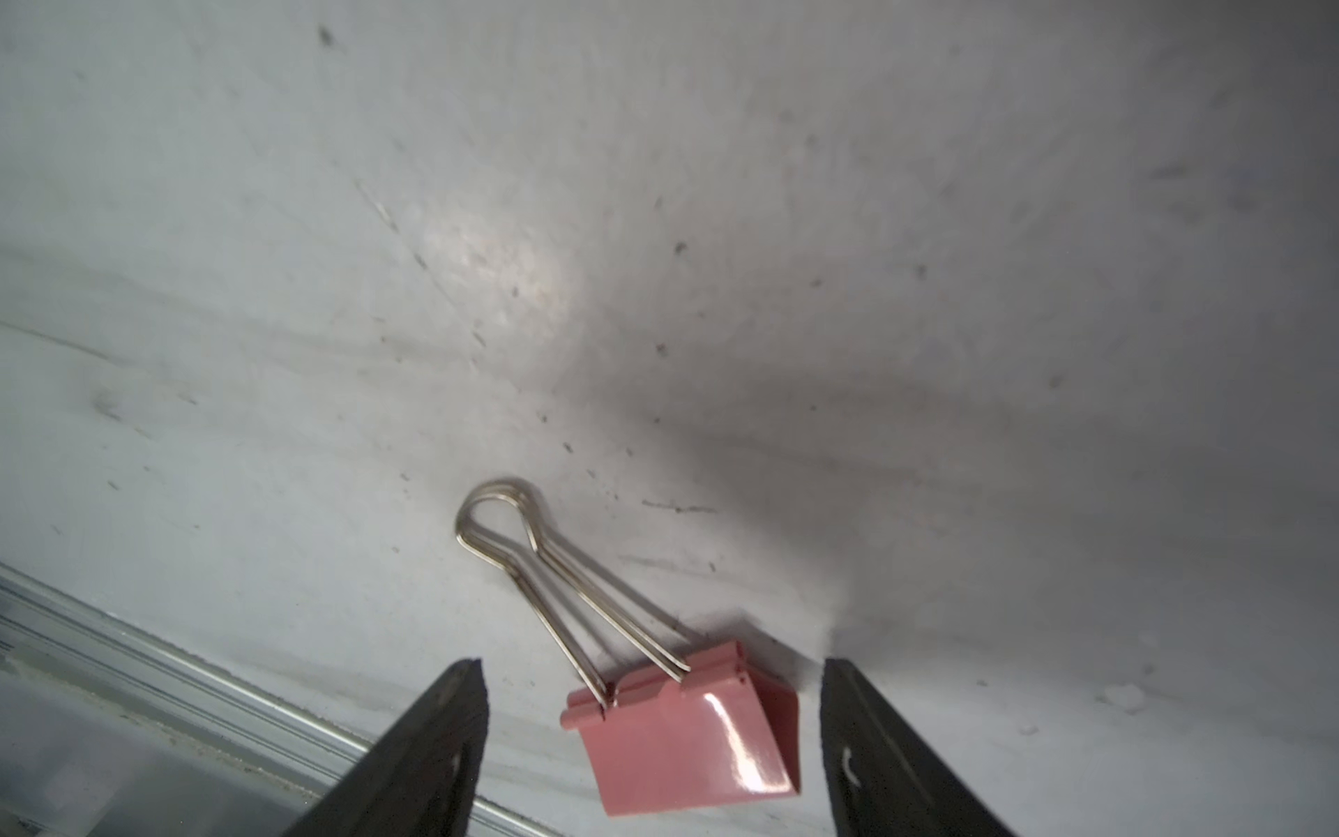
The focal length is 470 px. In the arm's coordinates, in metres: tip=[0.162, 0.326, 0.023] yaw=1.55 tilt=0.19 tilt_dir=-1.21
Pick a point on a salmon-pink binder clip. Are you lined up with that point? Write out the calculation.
Salmon-pink binder clip: at (690, 734)
Where the gripper would land: (663, 653)
Error right in the image ~ 0.007 m
Error up in the image ~ -0.019 m
Image right, in the arm's axes = (cos(yaw), sin(yaw)) = (cos(1.55), sin(1.55)) = (0.021, 1.000)
Image up, in the arm's axes = (-sin(yaw), cos(yaw)) = (-1.000, 0.021)
Move = error right * image right + error up * image up = 0.007 * (0.021, 1.000) + (-0.019) * (-1.000, 0.021) = (0.019, 0.007) m
Goal = tip + move = (0.162, 0.326) + (0.019, 0.007) = (0.181, 0.333) m
Distance to move = sqrt(0.019**2 + 0.007**2) = 0.02025 m
Lined up (within 0.02 m)? 0.02025 >= 0.02, so no
